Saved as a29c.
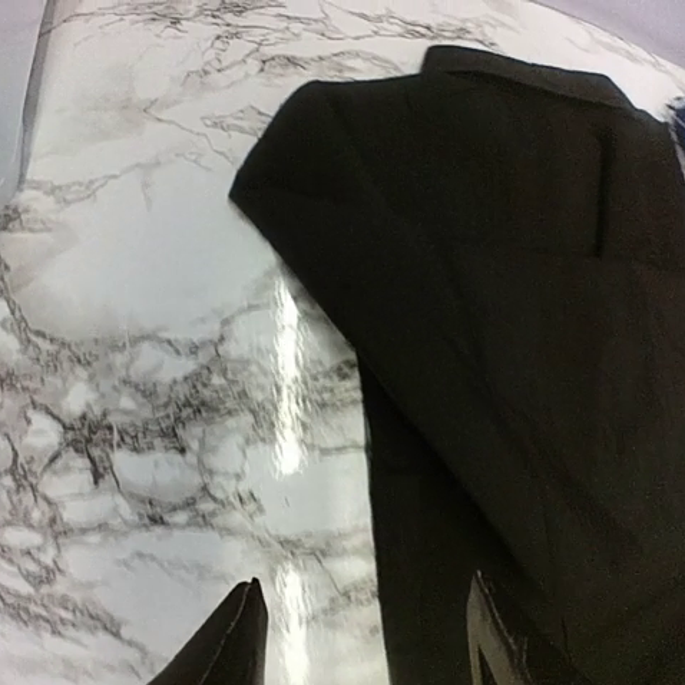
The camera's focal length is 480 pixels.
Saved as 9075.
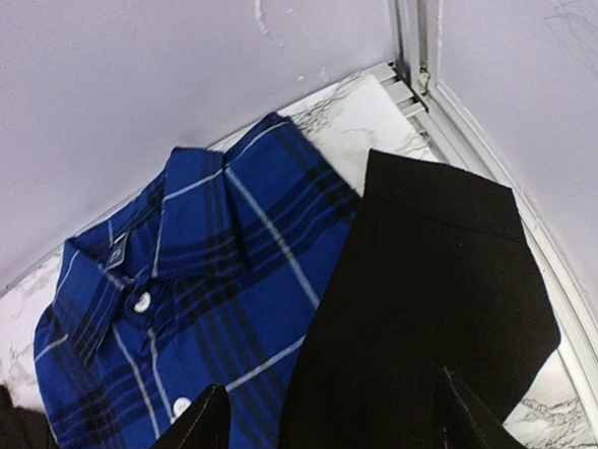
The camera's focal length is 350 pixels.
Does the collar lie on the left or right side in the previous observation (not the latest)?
right
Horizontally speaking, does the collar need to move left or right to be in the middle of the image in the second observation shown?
right
